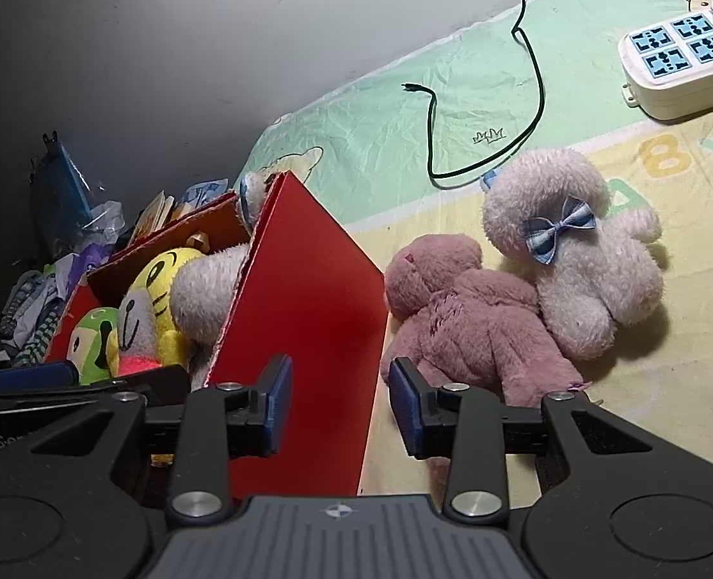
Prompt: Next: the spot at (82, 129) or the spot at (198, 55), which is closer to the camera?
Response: the spot at (198, 55)

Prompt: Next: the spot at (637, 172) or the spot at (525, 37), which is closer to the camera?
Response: the spot at (637, 172)

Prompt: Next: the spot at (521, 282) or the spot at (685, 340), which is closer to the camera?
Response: the spot at (685, 340)

